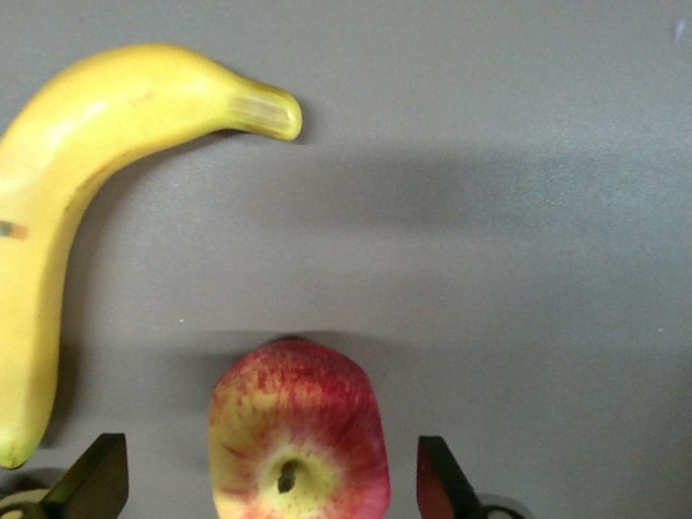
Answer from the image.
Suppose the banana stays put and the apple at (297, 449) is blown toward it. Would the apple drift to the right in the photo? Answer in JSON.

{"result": "no"}

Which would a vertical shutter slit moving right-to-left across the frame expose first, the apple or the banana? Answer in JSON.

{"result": "the apple"}

